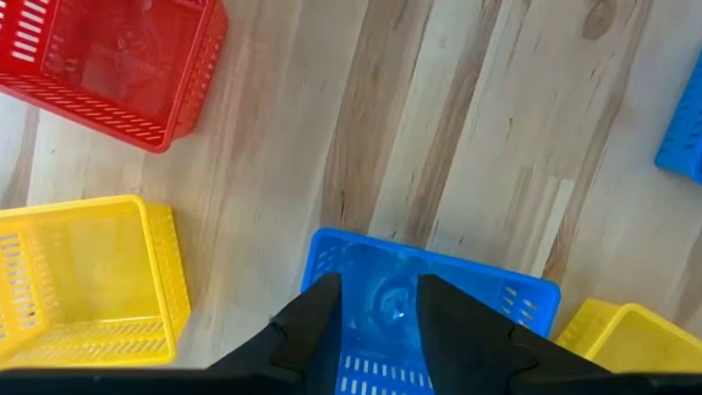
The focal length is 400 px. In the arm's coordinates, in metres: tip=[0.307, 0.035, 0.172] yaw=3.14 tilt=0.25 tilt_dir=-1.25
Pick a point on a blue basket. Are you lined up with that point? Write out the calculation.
Blue basket: pixel (384, 384)
Spot straight below the gripper: (385, 220)
Error right in the image: about 0.000 m
Error up in the image: about -0.119 m
Image right, in the arm's axes = (cos(yaw), sin(yaw)) = (cos(3.14), sin(3.14)) = (-1.000, 0.002)
Image up, in the arm's axes = (-sin(yaw), cos(yaw)) = (-0.002, -1.000)
Move = error right * image right + error up * image up = 0.000 * (-1.000, 0.002) + (-0.119) * (-0.002, -1.000) = (0.000, 0.119) m
Target = tip + move = (0.307, 0.035) + (0.000, 0.119) = (0.307, 0.154) m
Distance to move = sqrt(0.000^2 + 0.119^2) = 0.119 m
Lined up (within 0.02 m)? 0.119 >= 0.02, so no
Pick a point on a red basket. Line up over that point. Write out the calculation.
Red basket: pixel (107, 60)
Spot straight below the gripper: (385, 220)
Error right in the image: about -0.205 m
Error up in the image: about 0.120 m
Image right, in the arm's axes = (cos(yaw), sin(yaw)) = (cos(3.14), sin(3.14)) = (-1.000, 0.002)
Image up, in the arm's axes = (-sin(yaw), cos(yaw)) = (-0.002, -1.000)
Move = error right * image right + error up * image up = -0.205 * (-1.000, 0.002) + 0.120 * (-0.002, -1.000) = (0.205, -0.120) m
Target = tip + move = (0.307, 0.035) + (0.205, -0.120) = (0.512, -0.085) m
Distance to move = sqrt(0.205^2 + (-0.120)^2) = 0.238 m
Lined up to begin with (within 0.02 m)? 0.238 >= 0.02, so no
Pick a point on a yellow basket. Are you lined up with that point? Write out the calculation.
Yellow basket: pixel (71, 294)
Spot straight below the gripper: (385, 220)
Error right in the image: about -0.255 m
Error up in the image: about -0.060 m
Image right, in the arm's axes = (cos(yaw), sin(yaw)) = (cos(3.14), sin(3.14)) = (-1.000, 0.002)
Image up, in the arm's axes = (-sin(yaw), cos(yaw)) = (-0.002, -1.000)
Move = error right * image right + error up * image up = -0.255 * (-1.000, 0.002) + (-0.060) * (-0.002, -1.000) = (0.255, 0.059) m
Target = tip + move = (0.307, 0.035) + (0.255, 0.059) = (0.562, 0.094) m
Distance to move = sqrt(0.255^2 + 0.059^2) = 0.262 m
Lined up (within 0.02 m)? 0.262 >= 0.02, so no
